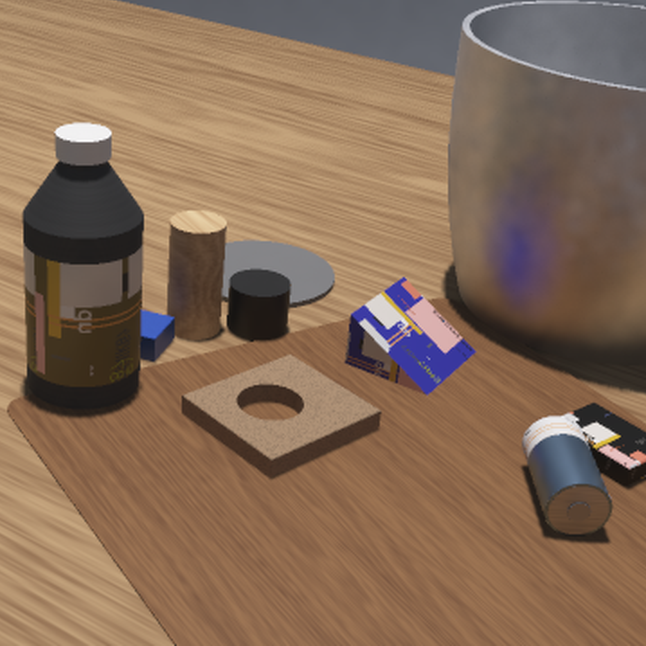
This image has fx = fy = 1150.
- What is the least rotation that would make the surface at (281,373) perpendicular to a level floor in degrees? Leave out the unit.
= 90
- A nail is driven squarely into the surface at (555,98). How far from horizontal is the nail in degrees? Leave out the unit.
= 0
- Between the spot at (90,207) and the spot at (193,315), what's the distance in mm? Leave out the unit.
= 143
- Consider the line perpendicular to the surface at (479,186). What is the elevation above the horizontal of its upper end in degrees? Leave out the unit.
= 7
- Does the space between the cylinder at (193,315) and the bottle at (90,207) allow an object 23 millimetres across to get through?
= yep
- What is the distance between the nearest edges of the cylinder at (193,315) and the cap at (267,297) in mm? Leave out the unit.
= 4
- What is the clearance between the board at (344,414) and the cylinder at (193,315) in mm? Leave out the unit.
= 61
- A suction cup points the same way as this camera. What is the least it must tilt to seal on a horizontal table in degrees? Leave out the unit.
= 62
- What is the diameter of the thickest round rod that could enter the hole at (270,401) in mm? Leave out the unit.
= 38
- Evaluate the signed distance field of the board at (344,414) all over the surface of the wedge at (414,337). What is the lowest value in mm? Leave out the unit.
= 36
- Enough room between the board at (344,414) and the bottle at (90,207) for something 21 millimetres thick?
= yep
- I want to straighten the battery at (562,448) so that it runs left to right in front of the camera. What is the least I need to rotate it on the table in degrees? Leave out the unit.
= 88
